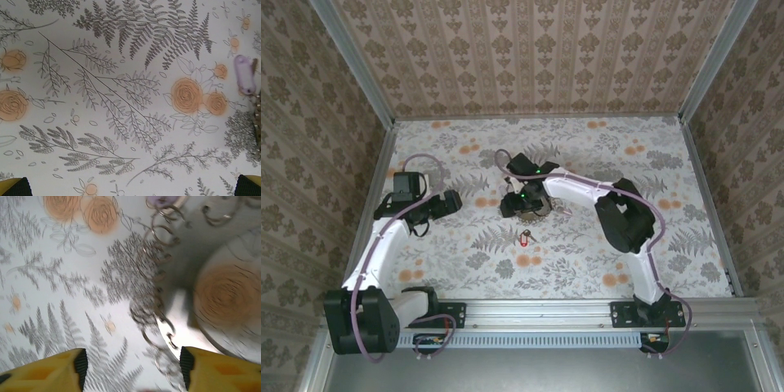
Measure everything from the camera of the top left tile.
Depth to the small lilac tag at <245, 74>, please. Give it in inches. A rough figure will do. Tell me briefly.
The distance between the lens and the small lilac tag at <245, 74> is 10 inches.
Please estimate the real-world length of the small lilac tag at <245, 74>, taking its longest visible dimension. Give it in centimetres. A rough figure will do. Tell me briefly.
The longest side of the small lilac tag at <245, 74> is approximately 5 centimetres.
